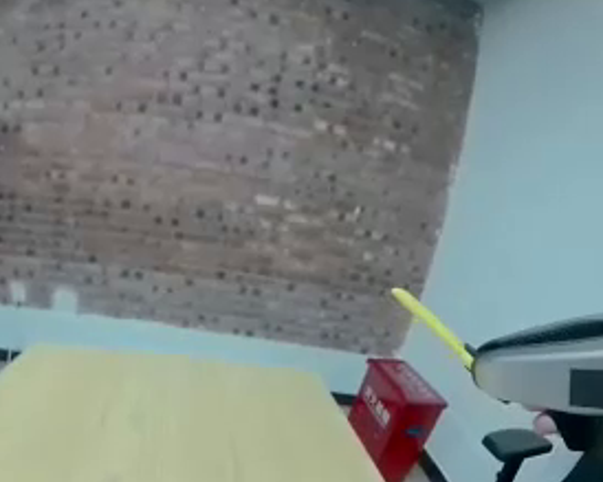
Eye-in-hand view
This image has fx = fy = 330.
does point (x=307, y=177) sit further than 8 ft away from the lens
Return a boolean.
Answer:
false
does point (x=183, y=469) sit closer to the lens than point (x=507, y=384) does
Return a boolean.
Answer:
false
Give the depth of point (x=381, y=249) relative to the camera. Give it in feet.
Answer:
6.1 ft
Where along the depth axis is point (x=271, y=49), counting from the camera, in feet?
Answer:
5.3 ft
